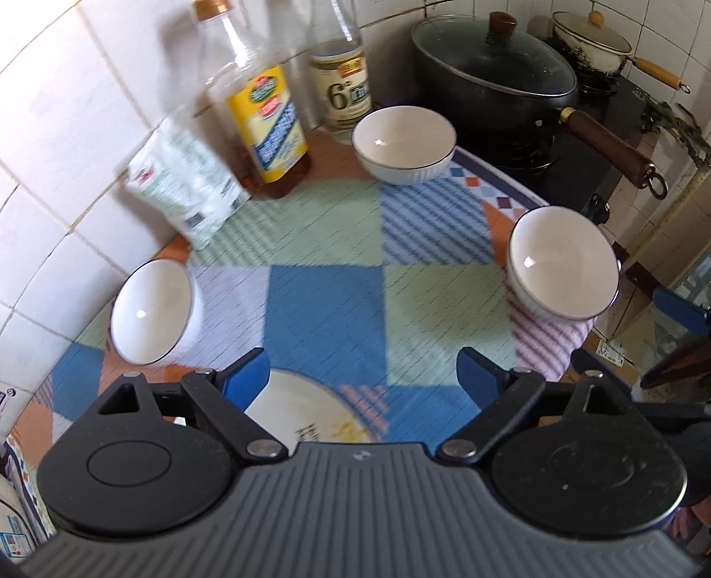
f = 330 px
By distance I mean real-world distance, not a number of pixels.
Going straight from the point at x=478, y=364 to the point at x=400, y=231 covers 26 cm.
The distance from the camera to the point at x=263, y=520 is 4 cm.
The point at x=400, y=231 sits 36 cm from the camera.
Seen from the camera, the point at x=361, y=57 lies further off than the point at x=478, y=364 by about 21 cm.
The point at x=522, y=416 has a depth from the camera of 7 cm.
